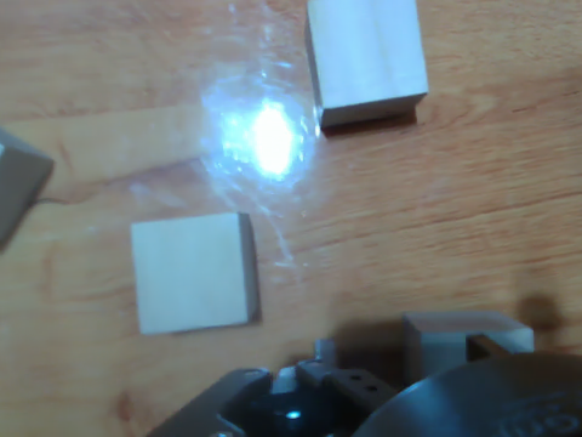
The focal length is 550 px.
Need depth of the spot at (x=98, y=222) from the camera.
(a) 24.2cm
(b) 35.6cm
b
Please tell me the depth of the spot at (x=405, y=186) as seen from the camera.
(a) 35.4cm
(b) 52.1cm
a
Roughly how far is the spot at (x=252, y=230) from the spot at (x=70, y=316) in the actual scene?
(a) 6.7cm
(b) 12.8cm
b
Find the distance between the spot at (x=3, y=382) and the camera.
(a) 35.5cm
(b) 21.8cm
(c) 13.4cm
a
If I drew a straight line from the spot at (x=98, y=222) to the spot at (x=81, y=213), how long would it be?
1.2cm.
Please give distance of the spot at (x=3, y=382) from the spot at (x=405, y=186).
(a) 11.4cm
(b) 18.0cm
(c) 28.6cm
c
How far away does the spot at (x=81, y=213) sit from the point where this was shot?
(a) 35.6cm
(b) 84.0cm
(c) 54.7cm
a
